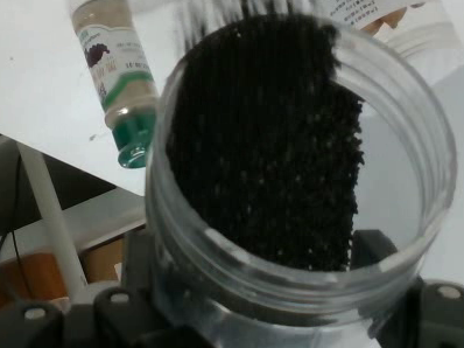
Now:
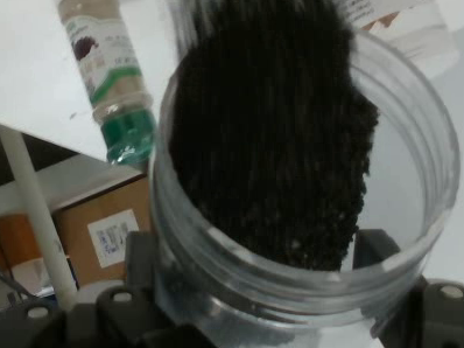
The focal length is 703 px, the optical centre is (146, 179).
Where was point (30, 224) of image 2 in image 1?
[57, 262]
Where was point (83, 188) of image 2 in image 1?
[109, 226]
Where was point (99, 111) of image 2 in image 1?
[110, 114]
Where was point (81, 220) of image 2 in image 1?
[107, 260]
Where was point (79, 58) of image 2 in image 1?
[92, 65]
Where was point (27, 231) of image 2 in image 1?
[53, 269]
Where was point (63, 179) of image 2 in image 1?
[89, 217]
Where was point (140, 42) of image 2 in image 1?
[155, 59]
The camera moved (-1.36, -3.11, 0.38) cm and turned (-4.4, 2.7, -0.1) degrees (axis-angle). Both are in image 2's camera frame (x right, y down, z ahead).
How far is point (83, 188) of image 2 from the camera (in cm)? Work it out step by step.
In image 1: (109, 226)
Lens distortion: small
Corrected for the turn = (109, 226) rotated by (4.4, -2.7, 0.1) degrees = (76, 172)
Disparity in y = 172 − 188 = -16 px
Pixels from centre = 172 − 179 = -7 px
Depth = (focal length × move down − pixels from centre × move ahead) / disparity = (703 × (-3.11) − (-7) × 0.38) / (-16) = (-2186.33 − (-2.66)) / (-16) = -2183.67 / (-16) = 136.5 cm
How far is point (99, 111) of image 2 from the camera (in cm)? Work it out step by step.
In image 1: (110, 114)
Lens distortion: small
Corrected for the turn = (110, 114) rotated by (4.4, -2.7, 0.1) degrees = (76, 59)
Disparity in y = 59 − 111 = -52 px
Pixels from centre = 59 − 179 = -120 px
Depth = (focal length × move down − pixels from centre × move ahead) / disparity = (703 × (-3.11) − (-120) × 0.38) / (-52) = (-2186.33 − (-45.6)) / (-52) = -2140.73 / (-52) = 41.2 cm
